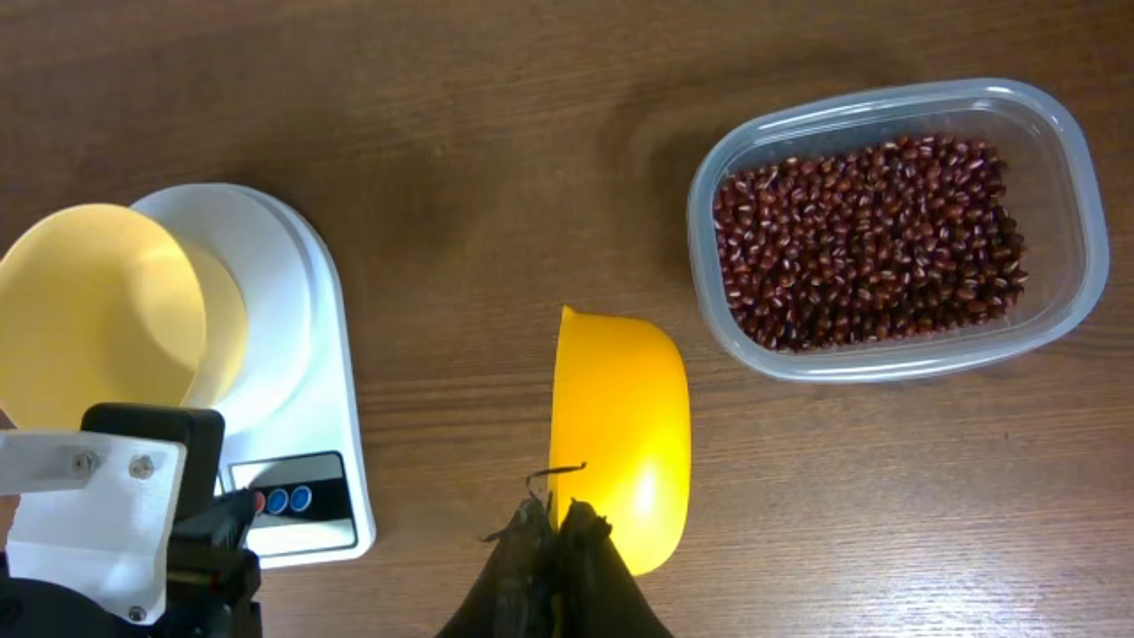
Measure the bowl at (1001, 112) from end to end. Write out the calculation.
Real size ≈ 16.4 cm
Opposite edges: (694, 268), (1099, 200)
Size in pixels = √((1099 - 694)² + (268 - 200)²) = 411 px
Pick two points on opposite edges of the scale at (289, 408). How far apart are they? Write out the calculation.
Real size ≈ 21.9 cm
Opposite edges: (218, 185), (330, 560)
Size in pixels = √((330 - 218)² + (560 - 185)²) = 391 px
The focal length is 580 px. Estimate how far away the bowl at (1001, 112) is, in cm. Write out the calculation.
Depth = focal length · real size / size in pixels = 580 · 16.4 / 411 = 23.1 cm
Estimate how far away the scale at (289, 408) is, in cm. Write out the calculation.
Depth = focal length · real size / size in pixels = 580 · 21.9 / 391 = 32.5 cm
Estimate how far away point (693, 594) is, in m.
0.311
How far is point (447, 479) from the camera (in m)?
0.330
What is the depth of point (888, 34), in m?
0.319
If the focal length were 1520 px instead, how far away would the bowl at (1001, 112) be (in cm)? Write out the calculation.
Depth = focal length · real size / size in pixels = 1520 · 16.4 / 411 = 60.7 cm
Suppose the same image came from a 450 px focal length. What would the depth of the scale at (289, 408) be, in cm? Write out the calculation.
Depth = focal length · real size / size in pixels = 450 · 21.9 / 391 = 25.2 cm
